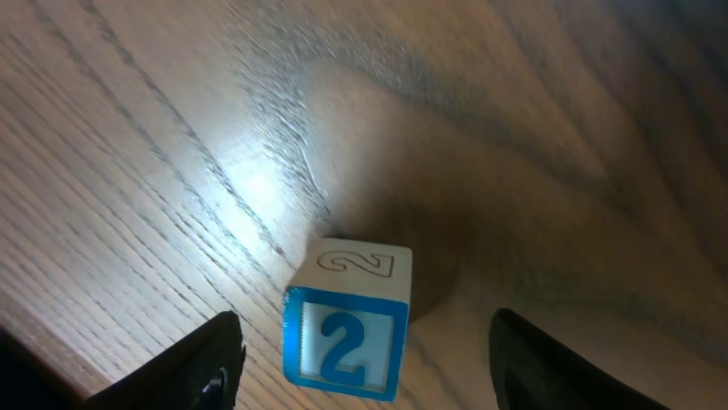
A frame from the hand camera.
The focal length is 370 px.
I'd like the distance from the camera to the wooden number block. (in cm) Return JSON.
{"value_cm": 8.4}
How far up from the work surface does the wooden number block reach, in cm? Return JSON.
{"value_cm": 3.1}
